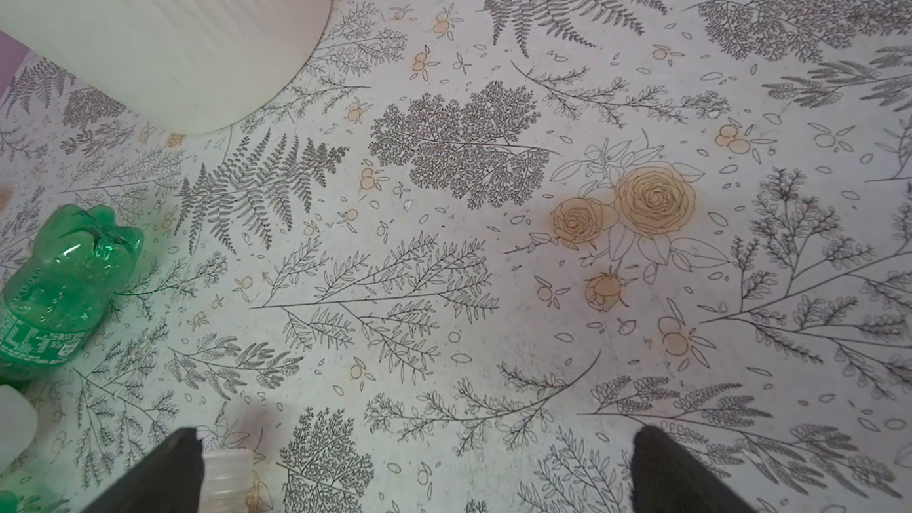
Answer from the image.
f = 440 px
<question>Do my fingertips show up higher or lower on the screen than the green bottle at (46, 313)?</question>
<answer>lower</answer>
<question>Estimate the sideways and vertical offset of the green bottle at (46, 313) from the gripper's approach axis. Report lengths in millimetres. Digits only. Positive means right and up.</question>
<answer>-247, -108</answer>
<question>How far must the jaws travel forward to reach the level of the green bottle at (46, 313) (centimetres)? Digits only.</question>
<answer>17.5</answer>
